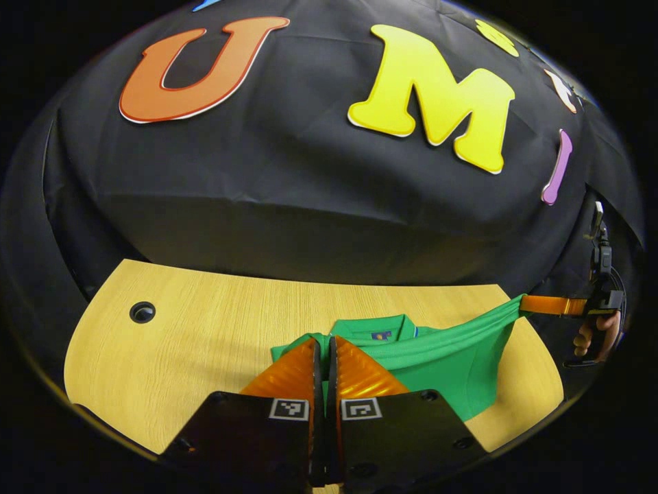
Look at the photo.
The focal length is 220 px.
The distance between the lens and the point at (210, 178) is 11.4 inches.
The straight-line distance between the table at (199, 336) and the point at (210, 178) is 10.9 inches.
The distance between the lens and the point at (165, 307) is 11.3 inches.
Taking depth into account, the point at (210, 304) and the point at (165, 307) are 3.4 inches apart.
The camera's distance to the point at (210, 304) is greater than its distance to the table at (199, 336) by 2.5 inches.
The straight-line distance between the point at (150, 254) and the point at (283, 277) is 11.8 inches.
